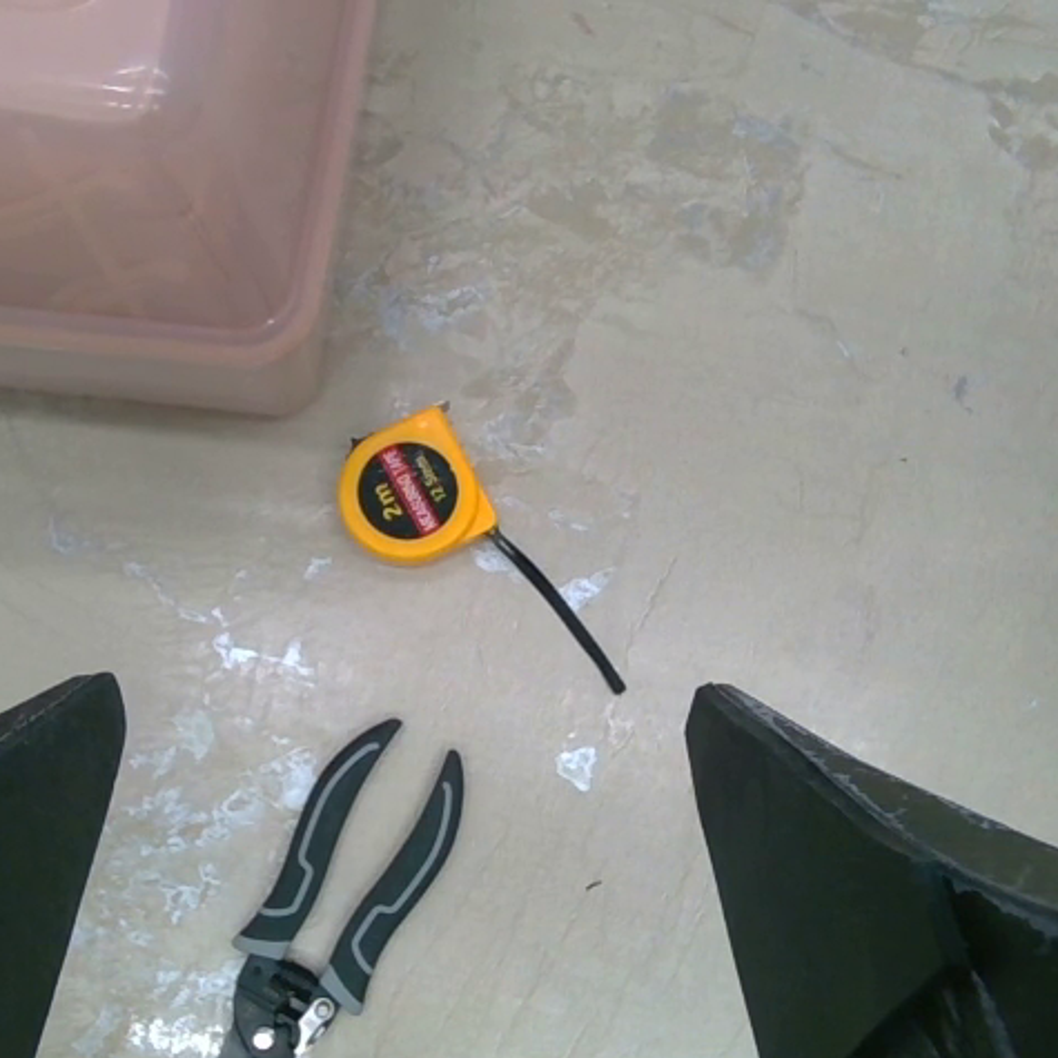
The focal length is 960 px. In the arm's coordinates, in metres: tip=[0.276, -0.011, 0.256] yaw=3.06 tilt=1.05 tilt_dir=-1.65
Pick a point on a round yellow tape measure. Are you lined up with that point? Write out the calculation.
Round yellow tape measure: at (415, 506)
Going straight down, the gripper lands at: (429, 729)
Gap right in the picture ≈ -0.007 m
Gap up in the picture ≈ 0.088 m
Picture right, in the arm's axes = (cos(yaw), sin(yaw)) = (cos(3.06), sin(3.06)) = (-0.997, 0.082)
Picture up, in the arm's axes = (-sin(yaw), cos(yaw)) = (-0.082, -0.997)
Move = gap right · picture right + gap up · picture up = -0.007 · (-0.997, 0.082) + 0.088 · (-0.082, -0.997) = (0.000, -0.088) m
Goal = tip + move = (0.276, -0.011) + (0.000, -0.088) = (0.276, -0.099) m
Distance to move = √(0.000² + (-0.088)²) = 0.088 m
Lined up (within 0.02 m)? 0.088 ≥ 0.02, so no
